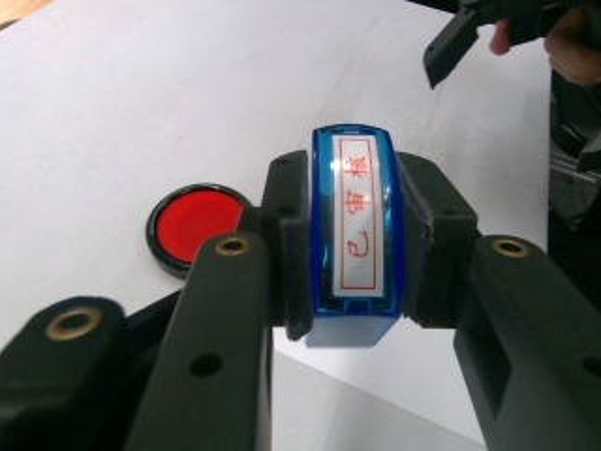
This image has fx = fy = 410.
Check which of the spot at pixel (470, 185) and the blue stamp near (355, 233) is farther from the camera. the spot at pixel (470, 185)
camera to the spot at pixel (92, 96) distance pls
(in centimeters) 33.9 centimeters
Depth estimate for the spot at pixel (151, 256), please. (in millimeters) 259 millimeters
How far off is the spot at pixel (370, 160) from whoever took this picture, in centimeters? 10.5 centimeters
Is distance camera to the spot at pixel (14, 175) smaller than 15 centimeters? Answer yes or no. no
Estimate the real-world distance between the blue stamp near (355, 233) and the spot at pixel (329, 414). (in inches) 5.9 inches
